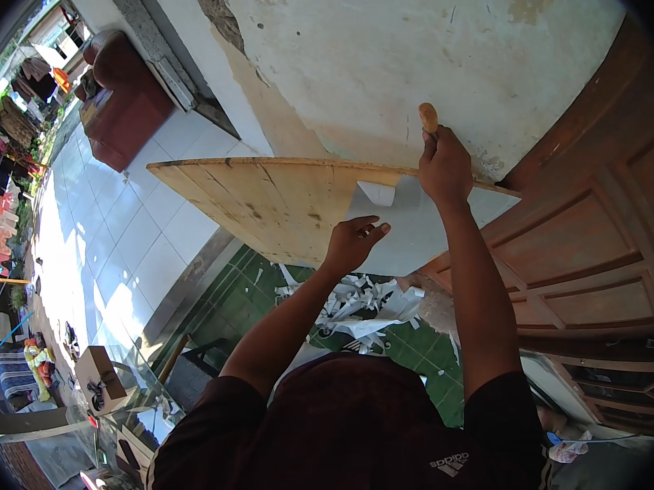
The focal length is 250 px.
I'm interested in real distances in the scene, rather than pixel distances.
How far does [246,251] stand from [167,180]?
1051mm

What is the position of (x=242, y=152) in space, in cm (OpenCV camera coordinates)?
(-56.2, -62.0, 153.4)

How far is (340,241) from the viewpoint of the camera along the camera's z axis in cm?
47.1

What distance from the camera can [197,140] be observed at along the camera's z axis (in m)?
1.575

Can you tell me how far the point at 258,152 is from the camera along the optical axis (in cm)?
149.1

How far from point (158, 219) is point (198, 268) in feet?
1.732

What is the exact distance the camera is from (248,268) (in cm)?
158.0

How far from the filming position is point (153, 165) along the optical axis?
1.482 ft

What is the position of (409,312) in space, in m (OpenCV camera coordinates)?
(0.490, 0.395, 1.397)

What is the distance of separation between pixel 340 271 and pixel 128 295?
170.6cm

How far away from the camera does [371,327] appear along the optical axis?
1356 mm

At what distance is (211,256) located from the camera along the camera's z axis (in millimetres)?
1349

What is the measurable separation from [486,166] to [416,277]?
1135 millimetres

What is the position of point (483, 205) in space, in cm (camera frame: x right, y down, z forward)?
(34.2, -8.6, 46.8)

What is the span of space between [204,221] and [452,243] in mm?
1426

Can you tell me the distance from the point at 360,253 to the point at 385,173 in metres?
0.153

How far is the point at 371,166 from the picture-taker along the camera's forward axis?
401 millimetres

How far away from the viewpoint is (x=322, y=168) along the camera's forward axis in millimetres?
420
